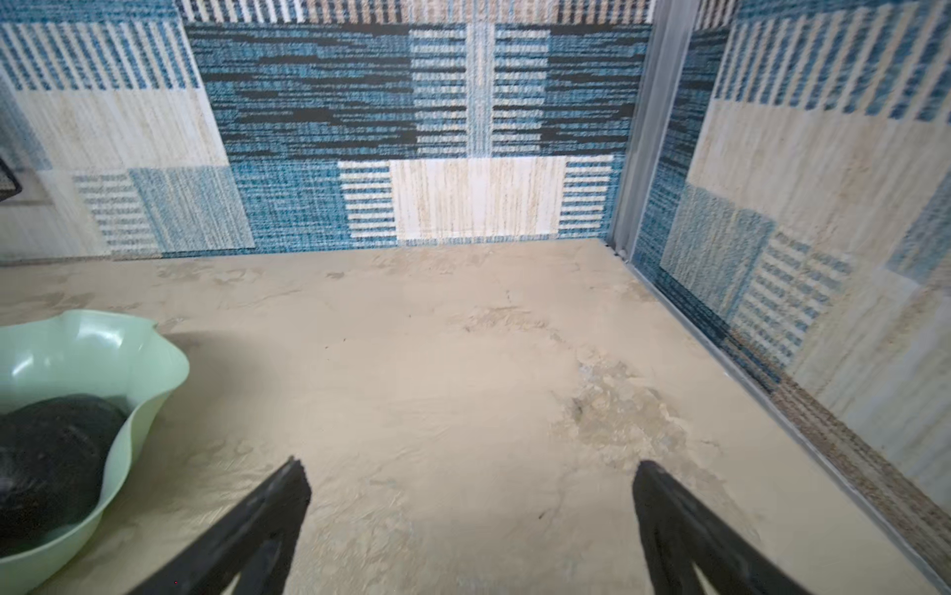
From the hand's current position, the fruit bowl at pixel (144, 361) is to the left.
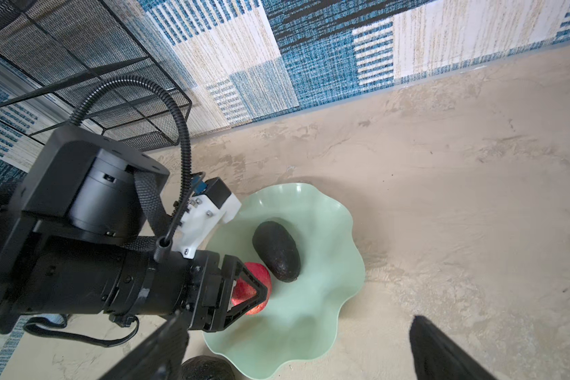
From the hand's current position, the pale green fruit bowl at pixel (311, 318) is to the right.
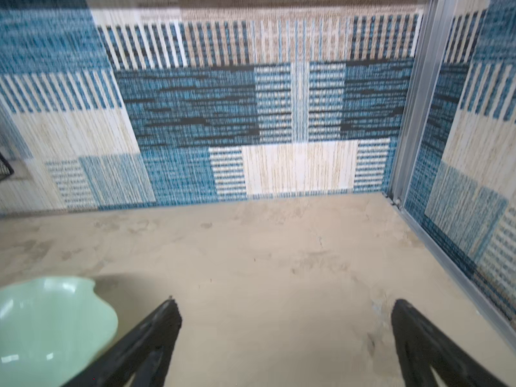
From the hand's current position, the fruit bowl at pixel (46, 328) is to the left.
